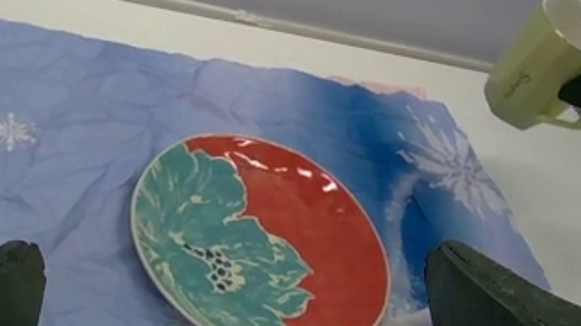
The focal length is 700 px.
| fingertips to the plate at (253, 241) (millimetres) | 406 |
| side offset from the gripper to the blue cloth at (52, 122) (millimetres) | left 160 |
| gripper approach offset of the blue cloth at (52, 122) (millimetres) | 301 |
